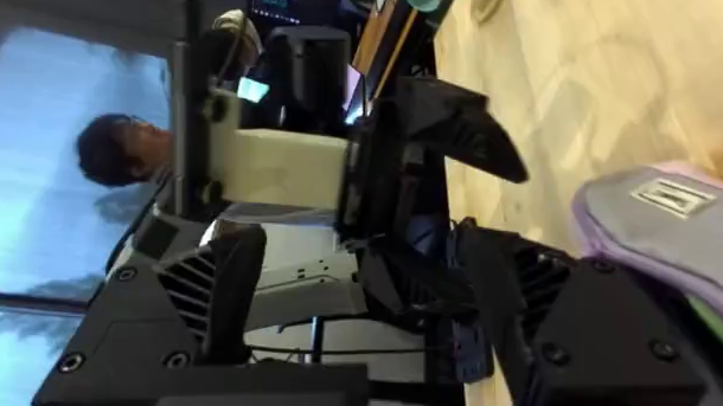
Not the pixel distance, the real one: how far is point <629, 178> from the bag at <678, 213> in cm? 5.3 centimeters
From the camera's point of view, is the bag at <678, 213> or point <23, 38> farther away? Point <23, 38>
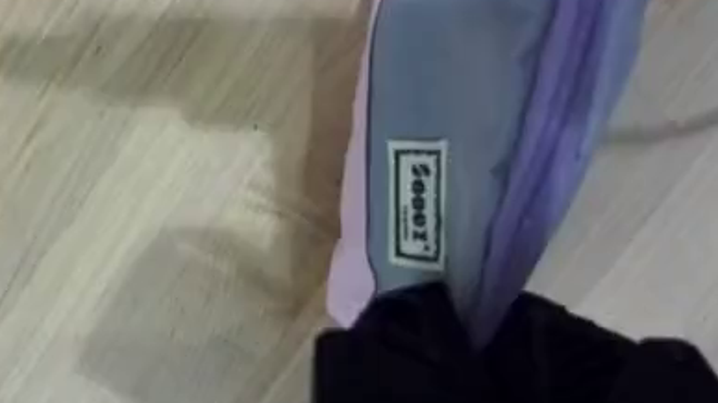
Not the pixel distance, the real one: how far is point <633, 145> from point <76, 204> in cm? 21.5 centimeters
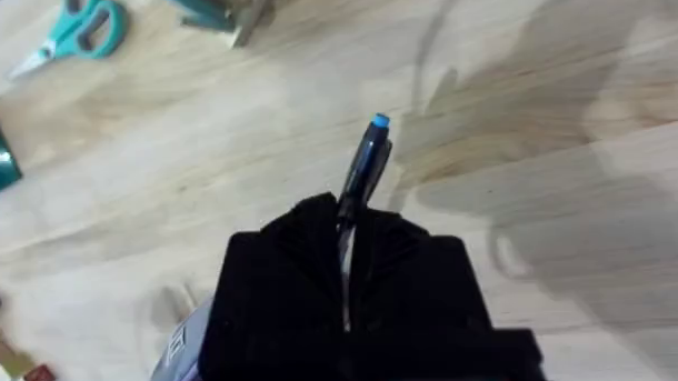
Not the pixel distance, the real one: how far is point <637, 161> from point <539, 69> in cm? 8.5 centimeters
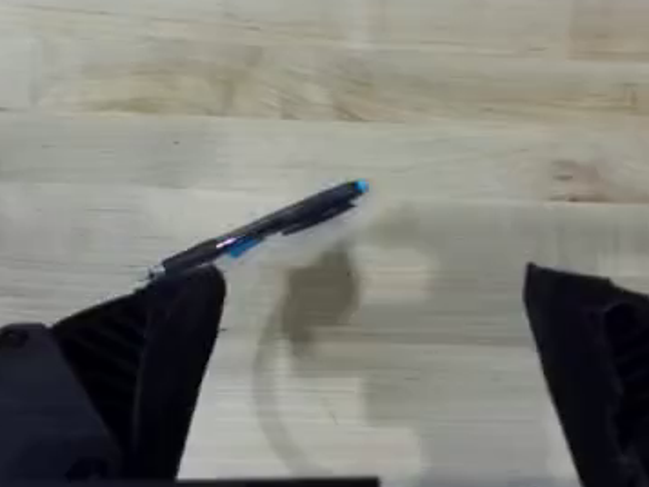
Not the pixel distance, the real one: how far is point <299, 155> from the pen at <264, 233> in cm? 5.3 centimeters
